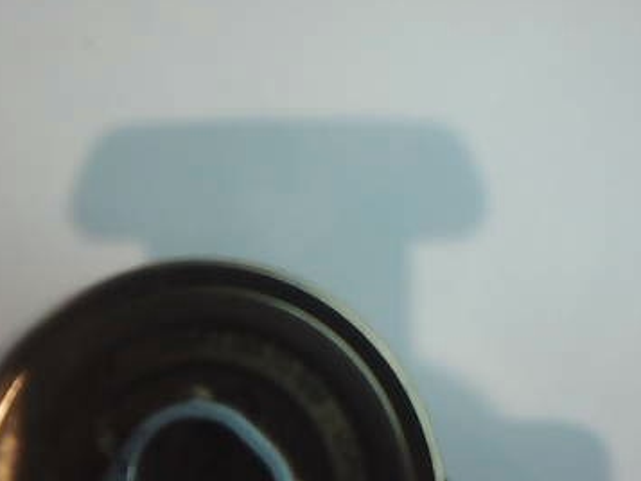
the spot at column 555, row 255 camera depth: 6.3 in
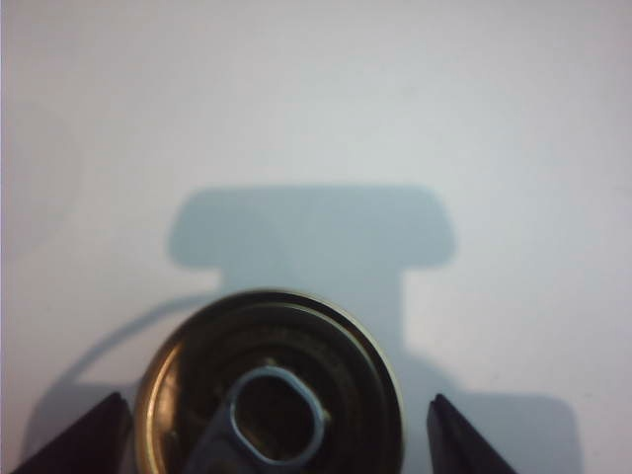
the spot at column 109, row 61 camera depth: 5.8 in
